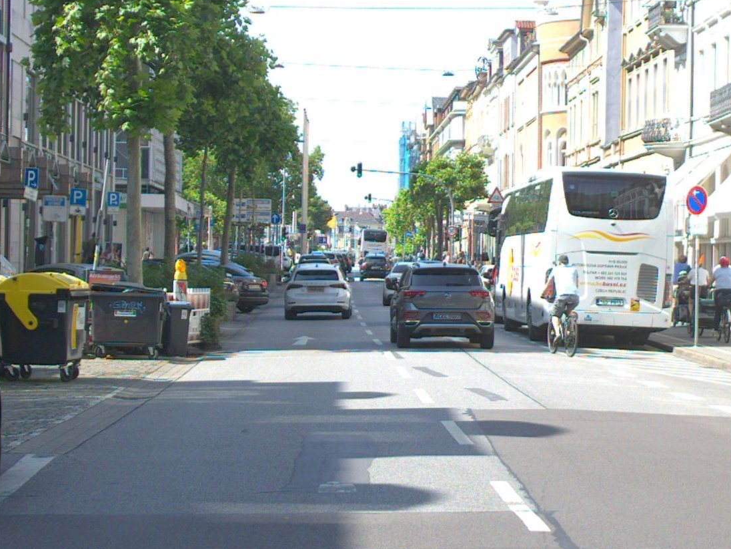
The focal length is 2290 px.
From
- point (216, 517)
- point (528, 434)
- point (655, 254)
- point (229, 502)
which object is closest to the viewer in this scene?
point (216, 517)

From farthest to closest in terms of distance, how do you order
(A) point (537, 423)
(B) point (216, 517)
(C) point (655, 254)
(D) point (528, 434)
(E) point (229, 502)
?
(C) point (655, 254)
(A) point (537, 423)
(D) point (528, 434)
(E) point (229, 502)
(B) point (216, 517)

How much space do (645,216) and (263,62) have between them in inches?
338

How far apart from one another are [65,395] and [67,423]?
498 centimetres

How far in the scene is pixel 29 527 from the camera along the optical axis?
13590 millimetres

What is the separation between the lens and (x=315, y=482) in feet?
53.7

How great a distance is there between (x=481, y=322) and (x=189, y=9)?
7558 millimetres

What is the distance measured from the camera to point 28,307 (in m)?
30.6

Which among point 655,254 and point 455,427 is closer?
point 455,427

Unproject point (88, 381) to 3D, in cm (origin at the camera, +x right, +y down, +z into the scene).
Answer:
(-371, 143, 3063)

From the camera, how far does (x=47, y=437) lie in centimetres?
2056

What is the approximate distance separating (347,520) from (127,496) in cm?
209

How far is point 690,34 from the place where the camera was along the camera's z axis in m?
77.2

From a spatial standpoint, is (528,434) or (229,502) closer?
(229,502)

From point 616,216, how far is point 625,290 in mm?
1457

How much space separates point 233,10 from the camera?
40.7 metres

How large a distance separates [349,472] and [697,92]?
64.2 m

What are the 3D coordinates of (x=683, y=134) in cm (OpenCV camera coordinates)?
(1082, -471, 7747)

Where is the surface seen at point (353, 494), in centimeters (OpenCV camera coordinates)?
(-8, 149, 1557)

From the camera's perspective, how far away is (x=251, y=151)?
7186 centimetres

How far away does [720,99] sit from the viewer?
75421mm

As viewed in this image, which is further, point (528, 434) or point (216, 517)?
point (528, 434)

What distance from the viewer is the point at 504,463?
17839 millimetres
